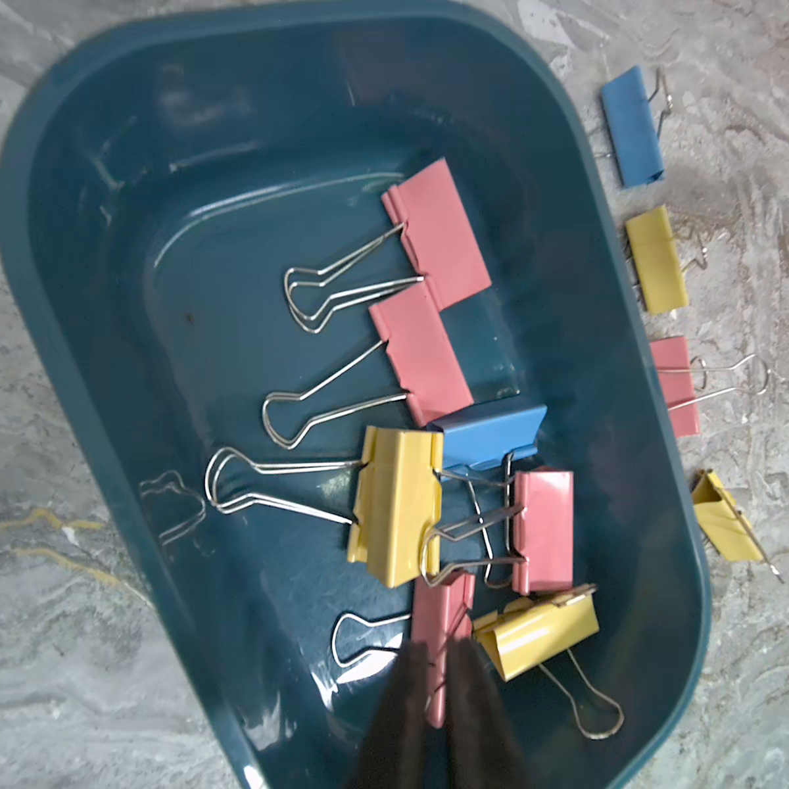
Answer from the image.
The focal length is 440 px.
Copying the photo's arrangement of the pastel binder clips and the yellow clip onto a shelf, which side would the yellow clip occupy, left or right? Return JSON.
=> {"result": "right"}
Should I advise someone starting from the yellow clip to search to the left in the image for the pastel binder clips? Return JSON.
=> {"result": "yes"}
